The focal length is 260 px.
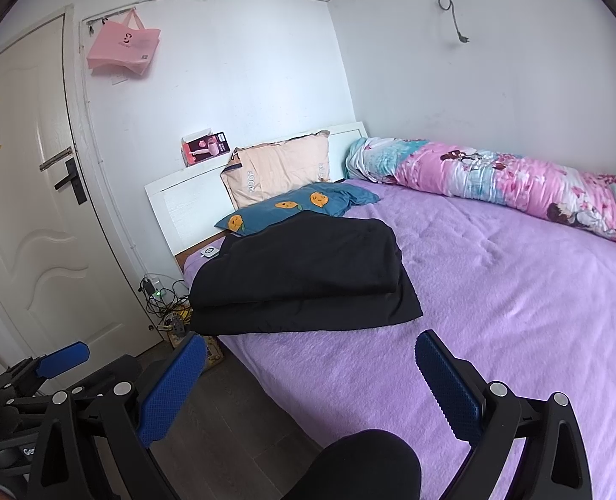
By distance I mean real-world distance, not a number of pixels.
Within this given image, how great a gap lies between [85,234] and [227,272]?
89.4cm

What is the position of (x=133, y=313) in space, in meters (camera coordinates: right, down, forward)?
(-0.922, 0.323, 1.140)

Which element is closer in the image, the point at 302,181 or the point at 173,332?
the point at 173,332

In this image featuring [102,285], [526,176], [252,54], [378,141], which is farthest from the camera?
[378,141]

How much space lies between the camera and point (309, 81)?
1459 millimetres

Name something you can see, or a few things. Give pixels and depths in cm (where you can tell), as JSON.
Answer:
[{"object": "door", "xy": [26, 232]}, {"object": "bed", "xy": [528, 318], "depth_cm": 44.0}, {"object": "black garment", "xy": [303, 275], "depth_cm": 58.4}, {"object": "pink bag", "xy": [122, 46]}]

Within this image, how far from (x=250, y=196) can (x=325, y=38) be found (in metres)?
1.337

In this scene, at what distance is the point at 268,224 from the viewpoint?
3.447 ft

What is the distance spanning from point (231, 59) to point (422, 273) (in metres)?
1.403

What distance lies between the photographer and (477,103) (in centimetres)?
107.9

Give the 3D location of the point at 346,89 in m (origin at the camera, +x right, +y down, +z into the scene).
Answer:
(0.276, -1.174, 1.658)

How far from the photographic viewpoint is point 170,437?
74.3 cm

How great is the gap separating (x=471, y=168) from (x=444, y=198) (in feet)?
0.666

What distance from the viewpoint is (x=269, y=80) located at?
4.257 feet

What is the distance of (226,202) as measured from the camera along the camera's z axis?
1223 mm

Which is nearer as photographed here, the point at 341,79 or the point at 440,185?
the point at 440,185

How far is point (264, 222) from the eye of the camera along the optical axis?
1.059m

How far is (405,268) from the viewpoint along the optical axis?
725mm
